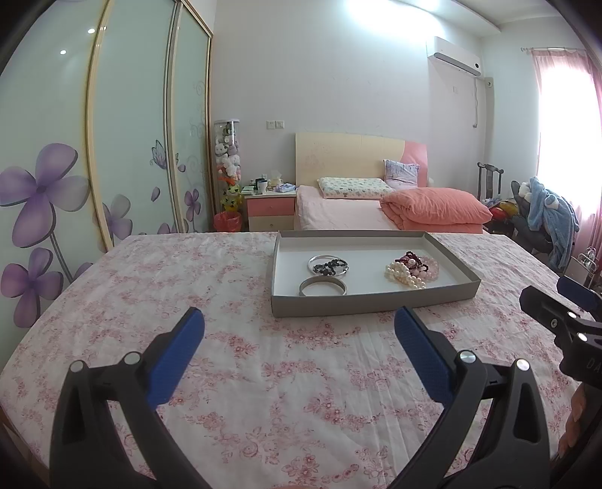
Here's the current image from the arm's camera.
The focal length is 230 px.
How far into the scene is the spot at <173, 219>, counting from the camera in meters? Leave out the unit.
1.48
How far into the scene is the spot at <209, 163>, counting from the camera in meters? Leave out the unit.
2.13
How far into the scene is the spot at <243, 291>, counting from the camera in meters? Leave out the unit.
0.33
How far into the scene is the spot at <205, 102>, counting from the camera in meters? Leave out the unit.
1.84
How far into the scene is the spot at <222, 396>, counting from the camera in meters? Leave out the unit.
0.18
